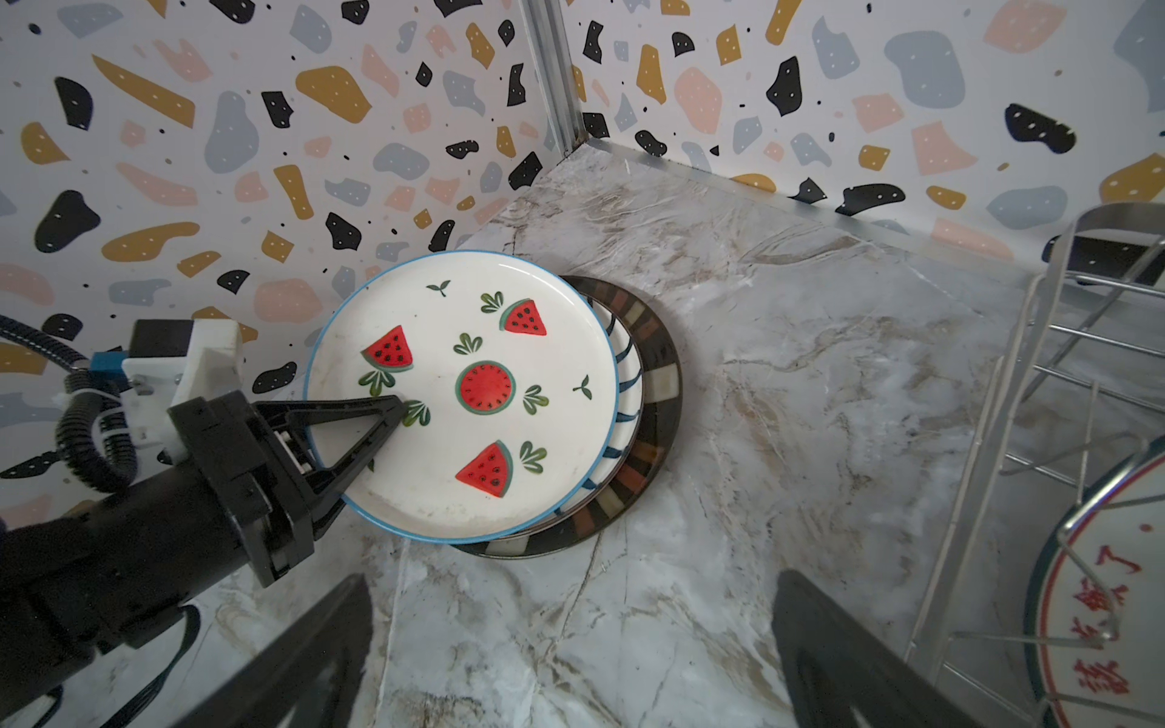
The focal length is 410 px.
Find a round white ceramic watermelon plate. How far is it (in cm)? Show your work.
Location: (479, 390)
Opposite edges: (413, 261), (522, 528)
Span in pixels = sqrt((522 - 413)^2 + (528 - 261)^2) = 288 px
Actual span ≈ 20.2 cm
Distance = focal length * actual span / span in pixels = 410 * 20.2 / 288 = 28.8 cm
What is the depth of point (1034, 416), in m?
0.24
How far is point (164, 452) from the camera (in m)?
0.20
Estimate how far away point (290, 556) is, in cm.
21.0
